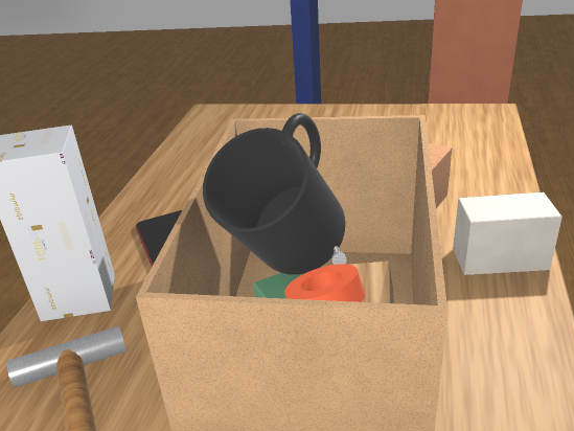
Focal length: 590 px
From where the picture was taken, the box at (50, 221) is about 57.7 cm away.
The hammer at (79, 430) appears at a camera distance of 47.6 cm.
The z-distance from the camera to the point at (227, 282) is 61.2 cm.
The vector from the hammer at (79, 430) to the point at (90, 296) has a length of 18.4 cm.
